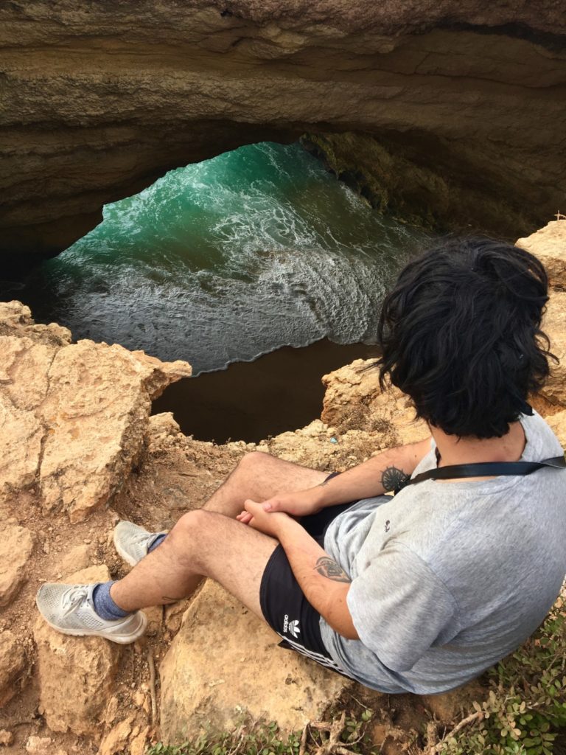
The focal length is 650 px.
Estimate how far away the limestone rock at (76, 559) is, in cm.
237.9
